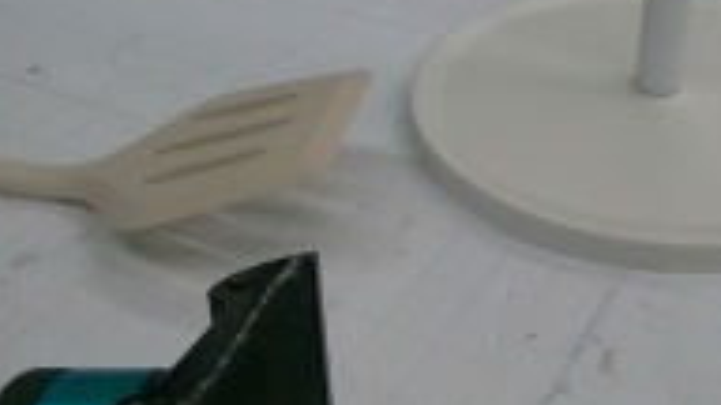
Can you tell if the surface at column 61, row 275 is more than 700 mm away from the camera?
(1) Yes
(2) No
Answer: (2) No
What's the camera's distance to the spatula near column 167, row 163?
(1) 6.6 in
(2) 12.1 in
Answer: (2) 12.1 in
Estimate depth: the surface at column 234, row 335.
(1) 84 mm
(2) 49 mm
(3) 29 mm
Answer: (1) 84 mm
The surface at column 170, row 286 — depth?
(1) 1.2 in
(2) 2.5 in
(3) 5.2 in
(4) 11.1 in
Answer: (4) 11.1 in
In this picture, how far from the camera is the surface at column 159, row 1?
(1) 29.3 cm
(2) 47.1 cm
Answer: (2) 47.1 cm
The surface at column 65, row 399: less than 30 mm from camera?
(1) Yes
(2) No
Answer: (2) No
